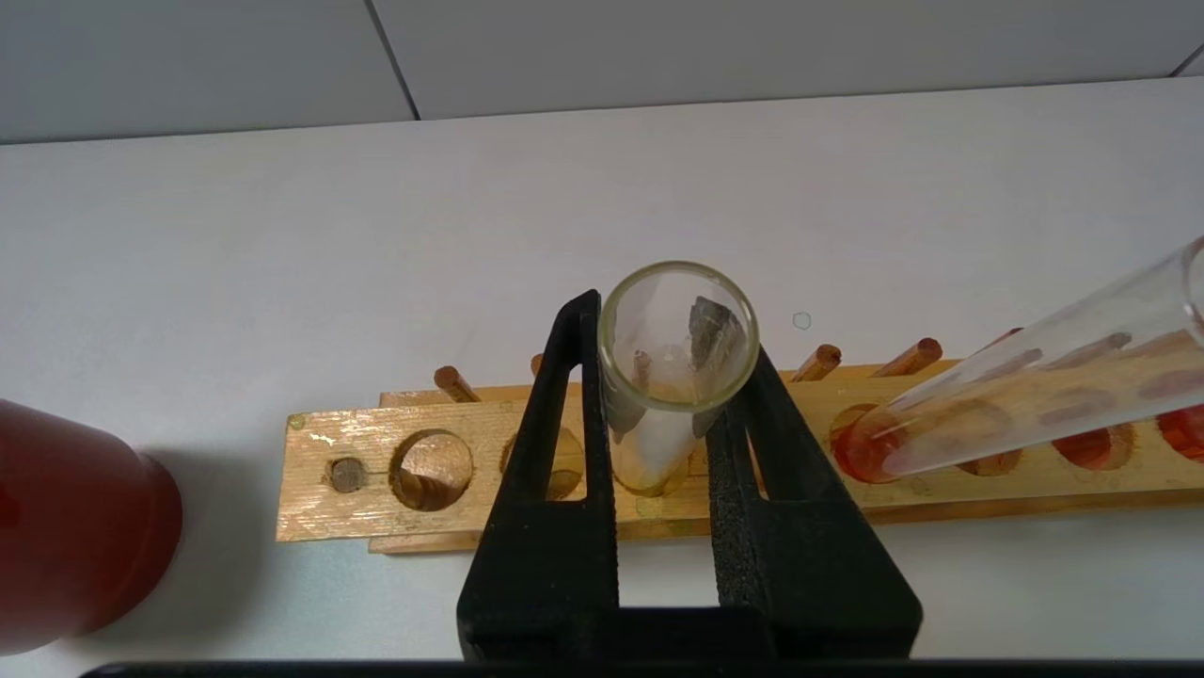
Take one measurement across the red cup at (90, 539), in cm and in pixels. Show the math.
Physical size ≈ 7.6 cm
Edges: (90, 427), (90, 631)
Size in the image = 631 - 427 = 204 px
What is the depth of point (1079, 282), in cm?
28.0
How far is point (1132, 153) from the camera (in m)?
0.307
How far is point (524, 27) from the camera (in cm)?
27.7
